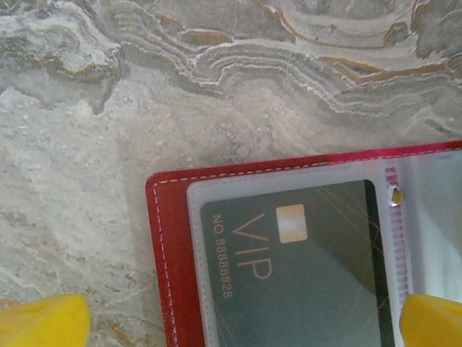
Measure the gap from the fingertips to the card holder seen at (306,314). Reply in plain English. Roughly 19mm.
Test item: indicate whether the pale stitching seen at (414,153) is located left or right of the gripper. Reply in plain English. Confirmed: right.
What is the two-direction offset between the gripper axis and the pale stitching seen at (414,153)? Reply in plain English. The gripper should go 57mm to the right and 39mm up.
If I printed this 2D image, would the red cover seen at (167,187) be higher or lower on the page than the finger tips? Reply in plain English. The red cover seen at (167,187) is higher in the 2D image.
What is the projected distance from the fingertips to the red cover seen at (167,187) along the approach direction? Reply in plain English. About 19mm.
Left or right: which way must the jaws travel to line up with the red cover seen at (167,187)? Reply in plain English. Left, I think.
